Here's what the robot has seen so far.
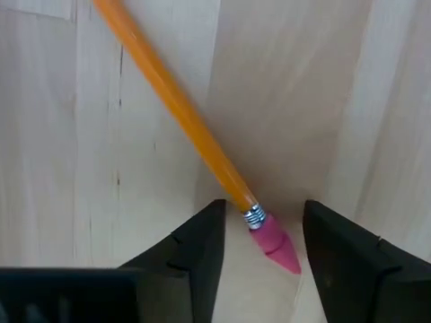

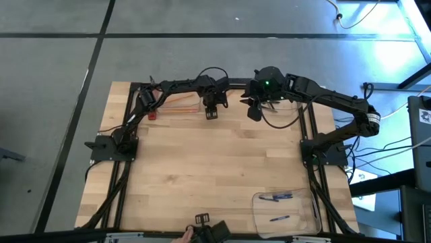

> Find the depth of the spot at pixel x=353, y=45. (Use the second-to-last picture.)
3.4 inches
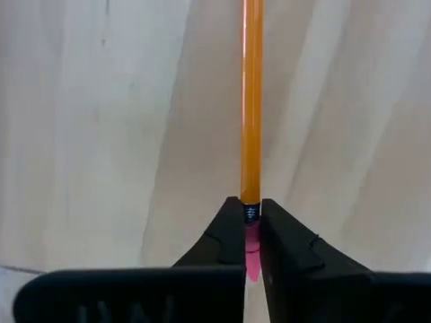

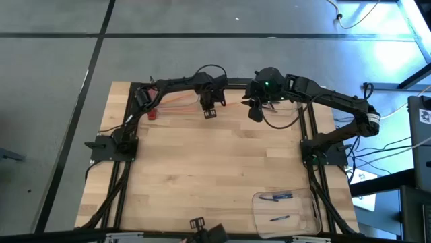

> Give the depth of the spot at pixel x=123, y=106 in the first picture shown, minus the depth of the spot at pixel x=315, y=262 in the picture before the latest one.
1.7 inches
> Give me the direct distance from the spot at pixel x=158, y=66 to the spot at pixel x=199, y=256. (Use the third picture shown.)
3.2 inches
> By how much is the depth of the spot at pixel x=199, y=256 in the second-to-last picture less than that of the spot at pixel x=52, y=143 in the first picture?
1.8 inches
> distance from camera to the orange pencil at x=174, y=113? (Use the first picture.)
3.8 inches
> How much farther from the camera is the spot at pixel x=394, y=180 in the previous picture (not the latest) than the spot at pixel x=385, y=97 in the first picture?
1.4 inches
